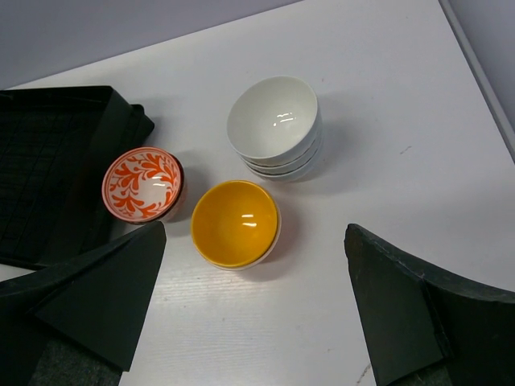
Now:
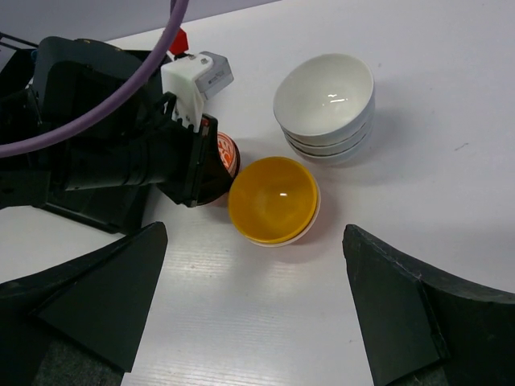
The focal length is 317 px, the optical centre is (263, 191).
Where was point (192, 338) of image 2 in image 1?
[173, 374]
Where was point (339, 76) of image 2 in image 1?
[285, 97]
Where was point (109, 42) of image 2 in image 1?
[51, 76]
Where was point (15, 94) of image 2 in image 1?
moved
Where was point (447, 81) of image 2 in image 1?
[385, 90]
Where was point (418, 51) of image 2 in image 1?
[356, 64]
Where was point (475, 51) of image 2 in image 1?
[406, 61]
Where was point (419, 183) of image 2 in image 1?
[372, 189]
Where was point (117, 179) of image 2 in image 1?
moved
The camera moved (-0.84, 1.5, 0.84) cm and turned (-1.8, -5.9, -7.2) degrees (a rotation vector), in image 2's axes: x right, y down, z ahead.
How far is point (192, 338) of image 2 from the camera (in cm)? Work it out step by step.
Same point in image 1: (173, 374)
Lens distortion: small
Corrected for the turn = (173, 374) rotated by (1.8, 5.9, 7.2) degrees = (188, 346)
Shift in y = 346 - 338 = 8 px, too small to triangulate
Depth ~ 41.7 cm
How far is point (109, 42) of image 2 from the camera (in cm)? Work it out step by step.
Same point in image 1: (51, 76)
Lens distortion: small
Corrected for the turn = (51, 76) rotated by (1.8, 5.9, 7.2) degrees = (108, 49)
Shift in y = 49 - 42 = 7 px, too small to triangulate
Depth ~ 75.7 cm
